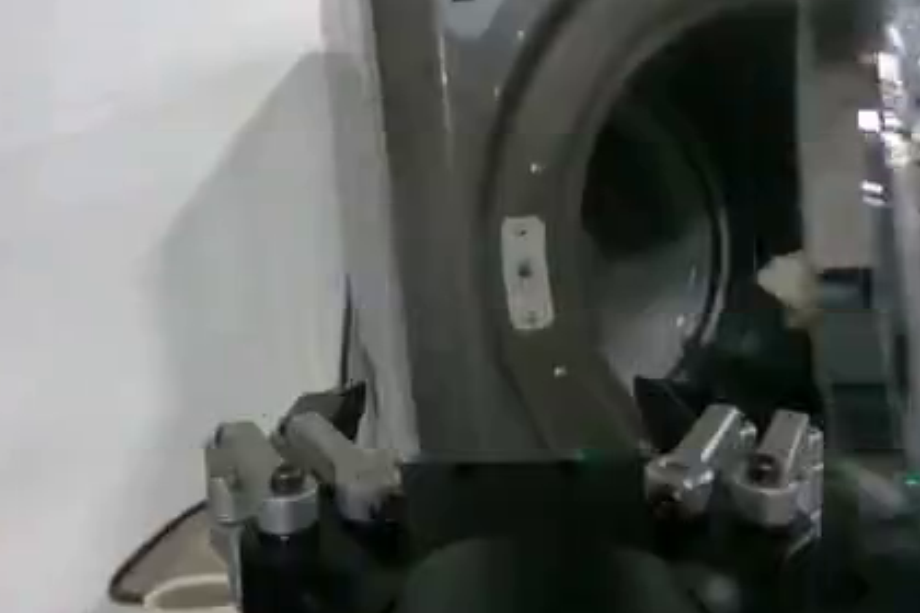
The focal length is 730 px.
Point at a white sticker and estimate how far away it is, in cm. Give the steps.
Pixel: (524, 230)
Endpoints: (520, 218), (532, 329)
Size in the image = √((532 - 520)² + (329 - 218)²) = 112 px
Physical size ≈ 8.4 cm
Distance from the camera = focal length · physical size / size in the image = 730 · 8.4 / 112 = 54.8 cm
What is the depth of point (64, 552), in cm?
113.4
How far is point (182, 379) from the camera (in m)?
1.204
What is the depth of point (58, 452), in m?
1.146
